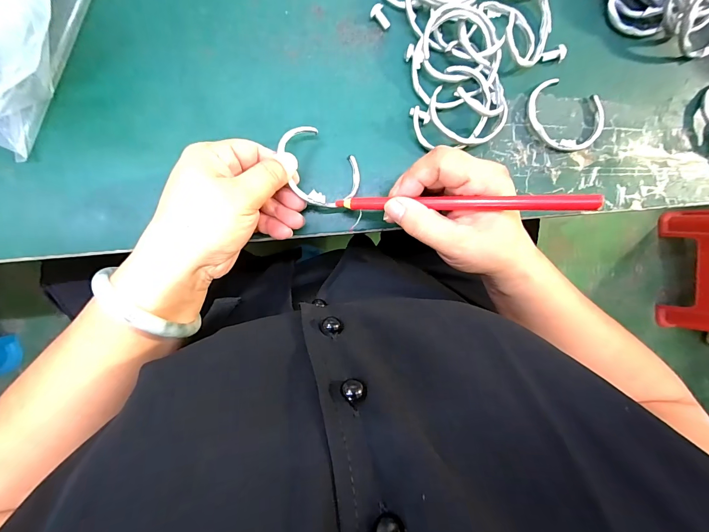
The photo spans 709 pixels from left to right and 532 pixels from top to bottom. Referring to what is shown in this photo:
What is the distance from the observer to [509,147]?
27.7cm

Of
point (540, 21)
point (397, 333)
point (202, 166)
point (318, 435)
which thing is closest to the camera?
point (318, 435)

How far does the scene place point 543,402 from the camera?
0.15 metres

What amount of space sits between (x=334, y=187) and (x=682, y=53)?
0.32m

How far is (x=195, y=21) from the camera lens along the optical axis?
25.0cm

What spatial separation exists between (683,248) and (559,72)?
1.24 m

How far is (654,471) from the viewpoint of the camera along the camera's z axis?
130mm

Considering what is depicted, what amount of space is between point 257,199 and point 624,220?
4.126 ft

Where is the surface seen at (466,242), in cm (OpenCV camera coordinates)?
(7.3, -1.5, 21.1)

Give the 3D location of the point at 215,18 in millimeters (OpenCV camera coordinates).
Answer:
(-108, -192, 251)

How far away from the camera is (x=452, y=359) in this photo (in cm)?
16.2

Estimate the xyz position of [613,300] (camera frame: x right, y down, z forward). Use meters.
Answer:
(0.867, 0.115, 1.082)

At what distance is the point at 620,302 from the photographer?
1080 mm

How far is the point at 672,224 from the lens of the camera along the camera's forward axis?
3.535ft

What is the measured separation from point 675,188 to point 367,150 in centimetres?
28.2

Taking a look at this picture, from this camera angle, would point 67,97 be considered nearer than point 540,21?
Yes

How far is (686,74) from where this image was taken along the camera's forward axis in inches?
11.17

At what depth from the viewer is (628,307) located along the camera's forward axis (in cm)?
108.4

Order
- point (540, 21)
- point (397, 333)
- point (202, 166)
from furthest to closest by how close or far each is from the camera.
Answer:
point (540, 21)
point (202, 166)
point (397, 333)

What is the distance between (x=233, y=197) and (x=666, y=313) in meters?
1.48

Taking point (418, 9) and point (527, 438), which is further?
point (418, 9)

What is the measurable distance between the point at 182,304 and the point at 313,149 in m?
0.15

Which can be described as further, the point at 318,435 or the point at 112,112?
the point at 112,112
